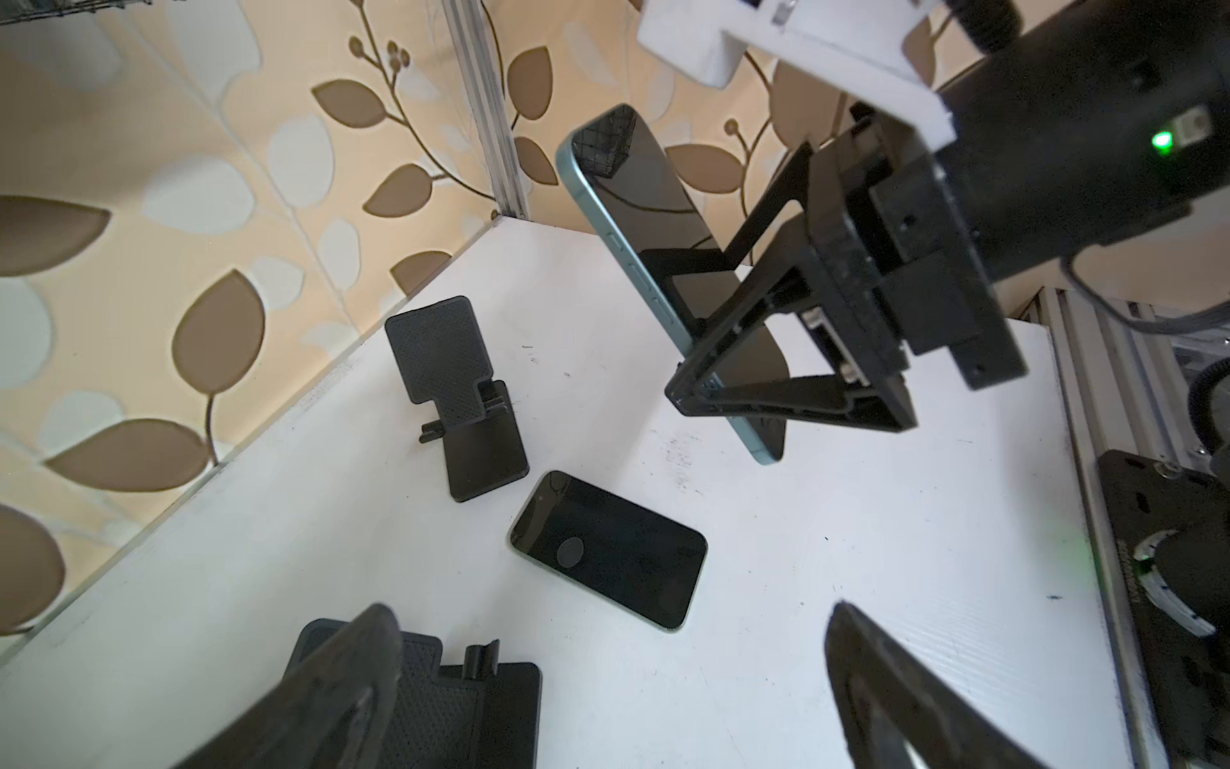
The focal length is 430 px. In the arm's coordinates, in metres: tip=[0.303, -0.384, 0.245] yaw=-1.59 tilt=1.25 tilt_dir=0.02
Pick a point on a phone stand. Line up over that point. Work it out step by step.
Phone stand: pixel (437, 345)
Going straight down, the gripper lands at: (648, 764)
Gap right in the picture ≈ -0.151 m
Gap up in the picture ≈ 0.235 m
Picture right, in the arm's axes = (cos(yaw), sin(yaw)) = (cos(-1.59), sin(-1.59)) = (-0.019, -1.000)
Picture up, in the arm's axes = (-sin(yaw), cos(yaw)) = (1.000, -0.019)
Move = gap right × picture right + gap up × picture up = -0.151 × (-0.019, -1.000) + 0.235 × (1.000, -0.019) = (0.238, 0.147) m
Target = tip + move = (0.303, -0.384) + (0.238, 0.147) = (0.541, -0.237) m
Distance to move = √(0.238² + 0.147²) = 0.280 m
Already lined up (within 0.02 m)? 0.280 ≥ 0.02, so no
